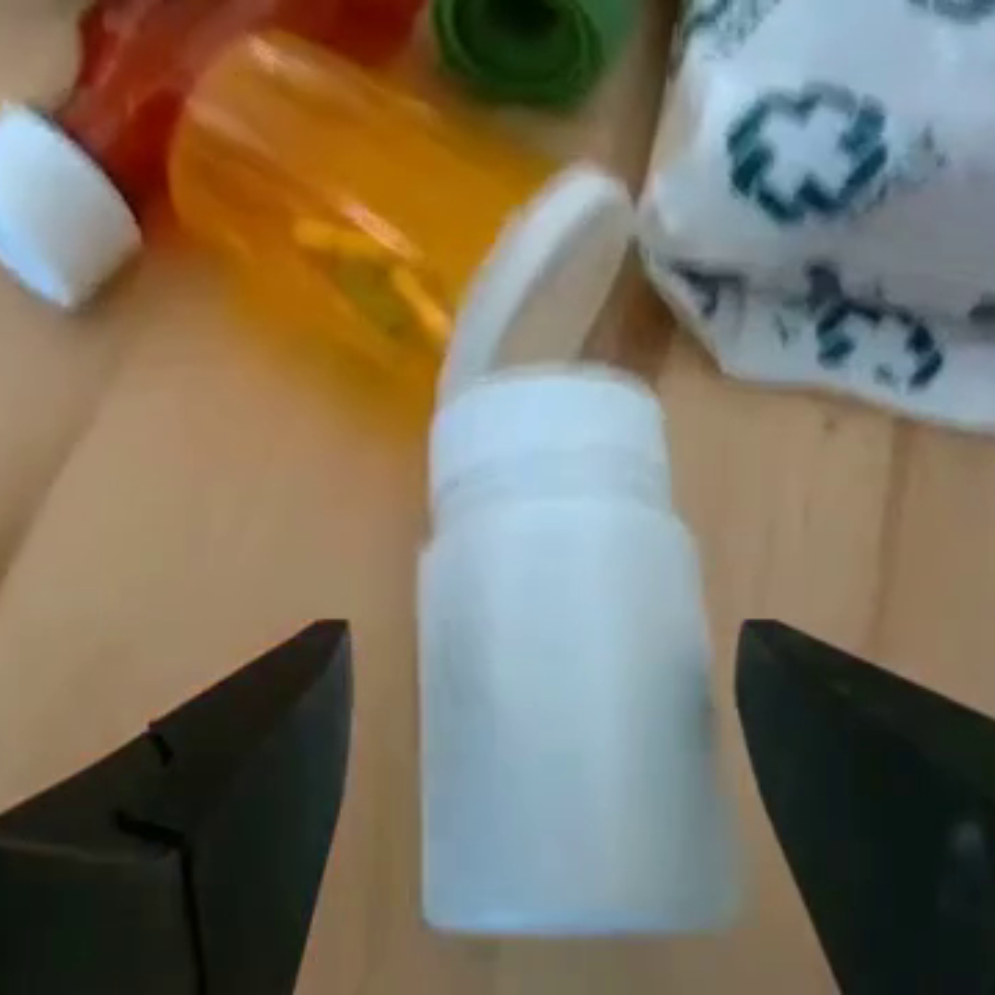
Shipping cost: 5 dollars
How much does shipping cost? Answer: 5 dollars
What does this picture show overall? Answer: A white bottle with its flip cap open lies on a wooden surface between two dark gripper fingers, with an orange translucent container, a green rolled item and a white printed package nearby.
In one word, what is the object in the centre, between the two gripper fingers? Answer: Bottle
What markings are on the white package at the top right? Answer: It has dark green printed shapes, including a flower-like or cross-like outline.
